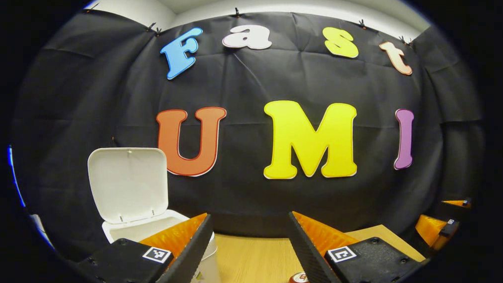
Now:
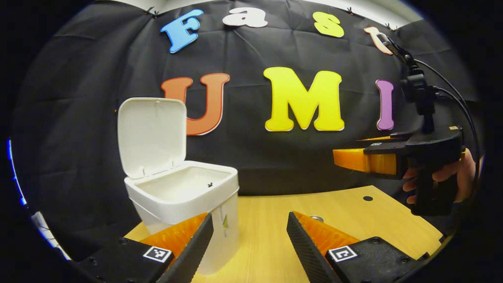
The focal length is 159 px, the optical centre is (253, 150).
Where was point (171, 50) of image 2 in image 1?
[169, 76]
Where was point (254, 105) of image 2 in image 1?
[253, 147]
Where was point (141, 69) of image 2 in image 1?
[139, 96]
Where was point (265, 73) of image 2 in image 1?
[266, 108]
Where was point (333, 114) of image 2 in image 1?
[345, 157]
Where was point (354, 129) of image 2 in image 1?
[367, 172]
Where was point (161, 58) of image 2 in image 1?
[158, 84]
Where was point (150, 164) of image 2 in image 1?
[129, 211]
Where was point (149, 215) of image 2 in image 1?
hidden
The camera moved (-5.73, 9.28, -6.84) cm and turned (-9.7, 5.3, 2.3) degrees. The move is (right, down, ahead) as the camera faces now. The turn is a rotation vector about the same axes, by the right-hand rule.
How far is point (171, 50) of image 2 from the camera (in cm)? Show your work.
In image 1: (169, 76)
Lens distortion: too large to triangulate
Depth ≈ 55.6 cm
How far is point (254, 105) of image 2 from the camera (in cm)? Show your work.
In image 1: (253, 147)
Lens distortion: too large to triangulate
Depth ≈ 60.1 cm
